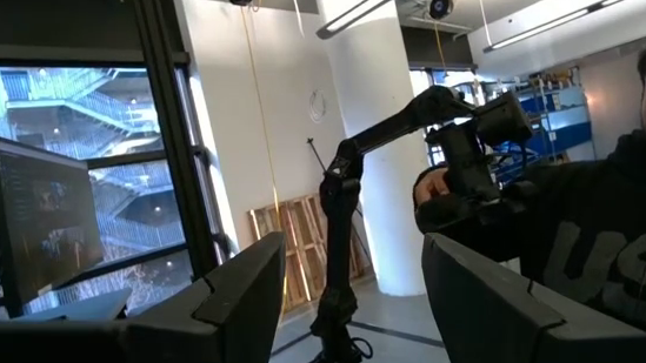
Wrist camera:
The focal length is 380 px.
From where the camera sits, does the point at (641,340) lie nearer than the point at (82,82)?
yes

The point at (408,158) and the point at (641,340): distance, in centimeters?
~334 centimeters

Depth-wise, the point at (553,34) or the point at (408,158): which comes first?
the point at (408,158)

